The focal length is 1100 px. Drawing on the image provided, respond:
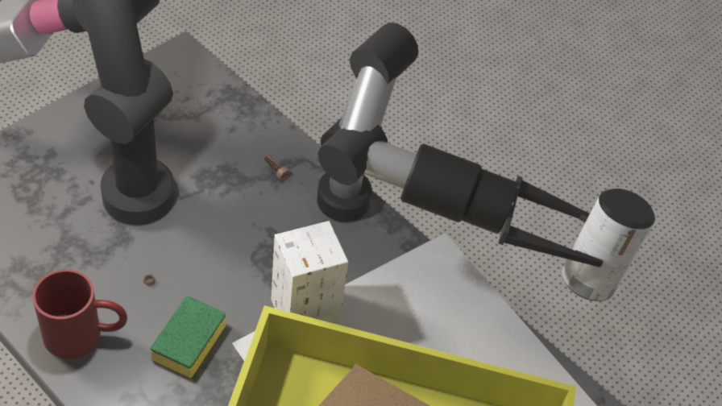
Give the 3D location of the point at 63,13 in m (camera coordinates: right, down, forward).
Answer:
(-0.368, -0.235, 1.359)

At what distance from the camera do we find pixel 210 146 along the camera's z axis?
1.564 m

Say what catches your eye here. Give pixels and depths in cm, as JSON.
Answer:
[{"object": "bolt", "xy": [279, 170], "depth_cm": 152.4}, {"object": "can", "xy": [608, 243], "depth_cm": 120.9}, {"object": "sponge", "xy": [188, 336], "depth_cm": 133.3}, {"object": "mug", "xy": [68, 300], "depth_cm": 135.0}]

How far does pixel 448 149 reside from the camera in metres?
2.746

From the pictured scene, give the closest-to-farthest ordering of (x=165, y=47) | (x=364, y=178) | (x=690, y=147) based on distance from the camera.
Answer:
1. (x=364, y=178)
2. (x=165, y=47)
3. (x=690, y=147)

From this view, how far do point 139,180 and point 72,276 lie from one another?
0.564ft

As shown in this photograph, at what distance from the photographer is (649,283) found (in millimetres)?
2543

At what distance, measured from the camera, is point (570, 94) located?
2909mm

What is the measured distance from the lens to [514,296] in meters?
2.485

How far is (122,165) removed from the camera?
140.1 centimetres

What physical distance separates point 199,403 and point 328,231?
10.09 inches

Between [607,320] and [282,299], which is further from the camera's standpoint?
[607,320]

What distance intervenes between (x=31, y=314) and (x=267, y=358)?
0.984 ft

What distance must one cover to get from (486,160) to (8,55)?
60.68 inches

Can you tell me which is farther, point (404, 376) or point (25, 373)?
point (25, 373)

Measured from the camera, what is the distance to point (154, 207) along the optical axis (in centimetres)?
144.6

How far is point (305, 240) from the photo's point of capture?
130.1 cm

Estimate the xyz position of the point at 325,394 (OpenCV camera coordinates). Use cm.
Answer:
(-4.2, 23.1, 133.0)
